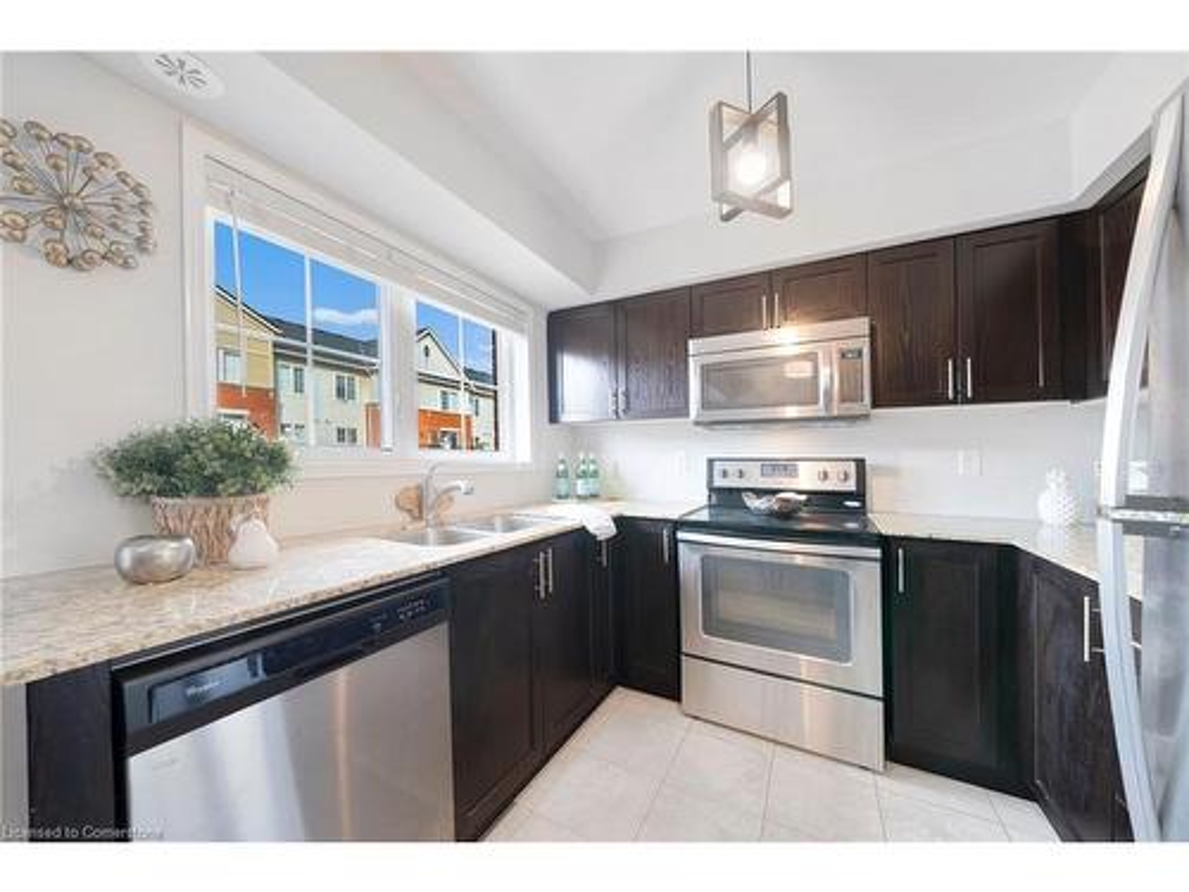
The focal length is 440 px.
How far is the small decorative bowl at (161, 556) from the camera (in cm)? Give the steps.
Edges: (114, 561), (197, 556)
Actual size ≈ 18.0 cm
Size in pixels = sqrt((197 - 114)^2 + (561 - 556)^2) = 83 px
Depth = focal length * actual size / size in pixels = 440 * 18.0 / 83 = 95.4 cm
